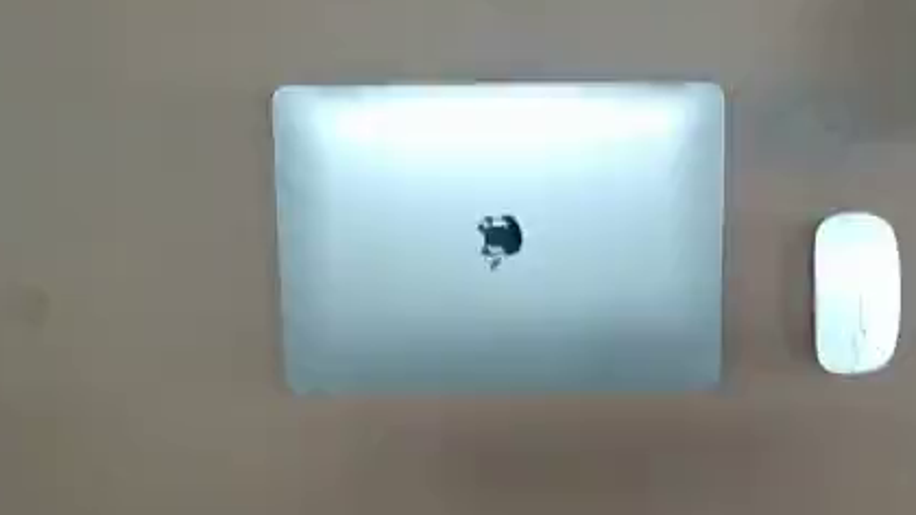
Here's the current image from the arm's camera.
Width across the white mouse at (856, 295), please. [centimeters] 6.0
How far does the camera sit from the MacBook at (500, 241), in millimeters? 579
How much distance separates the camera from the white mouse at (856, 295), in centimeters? 57.9
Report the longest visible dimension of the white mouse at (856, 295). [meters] 0.113
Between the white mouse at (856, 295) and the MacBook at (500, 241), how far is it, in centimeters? 24.7
